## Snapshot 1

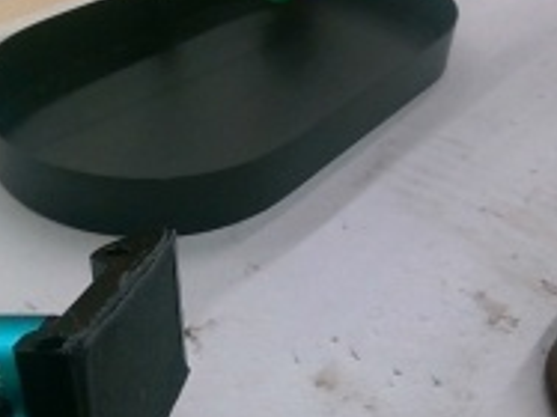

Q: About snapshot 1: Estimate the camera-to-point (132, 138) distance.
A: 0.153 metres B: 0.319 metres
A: B: 0.319 metres
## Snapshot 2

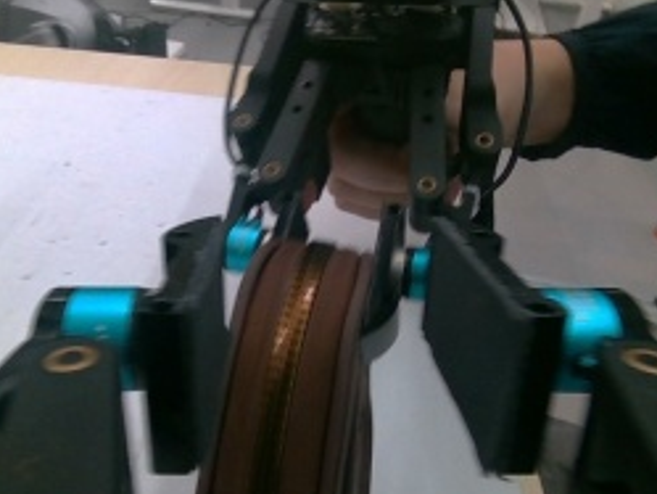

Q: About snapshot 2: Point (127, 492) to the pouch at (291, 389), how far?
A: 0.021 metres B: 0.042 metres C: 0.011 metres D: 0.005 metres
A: B: 0.042 metres
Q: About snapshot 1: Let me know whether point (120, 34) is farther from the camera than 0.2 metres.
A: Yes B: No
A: A: Yes
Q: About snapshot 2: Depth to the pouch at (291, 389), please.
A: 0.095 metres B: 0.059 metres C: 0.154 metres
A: A: 0.095 metres
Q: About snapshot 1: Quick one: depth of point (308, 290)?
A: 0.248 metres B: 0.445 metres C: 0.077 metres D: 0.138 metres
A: A: 0.248 metres
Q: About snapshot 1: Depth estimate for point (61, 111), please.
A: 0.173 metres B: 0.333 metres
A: B: 0.333 metres
